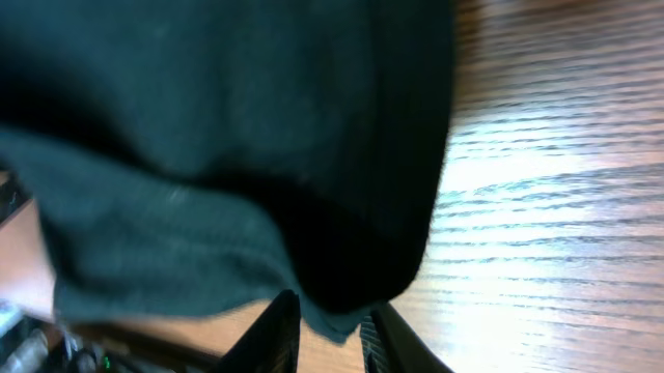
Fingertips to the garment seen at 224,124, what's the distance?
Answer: 8.0 centimeters.
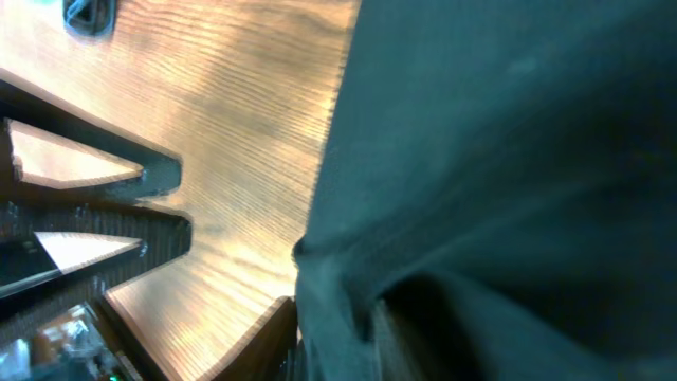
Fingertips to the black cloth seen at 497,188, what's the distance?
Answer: 8.7 centimeters.
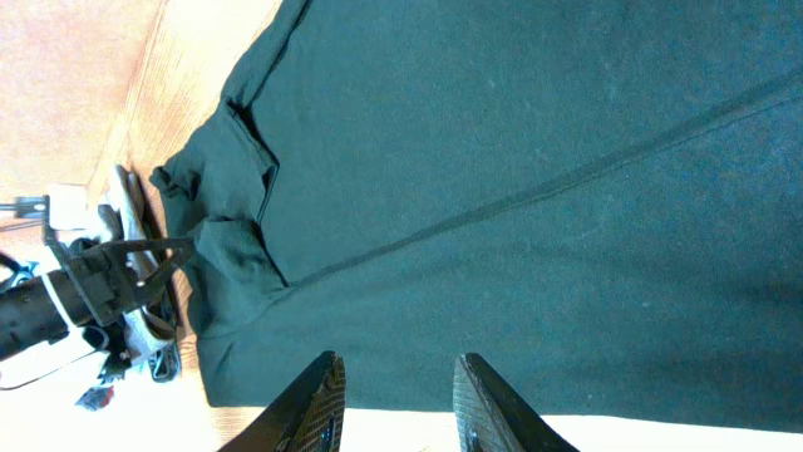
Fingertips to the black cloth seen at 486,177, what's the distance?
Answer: 16.7 centimeters.
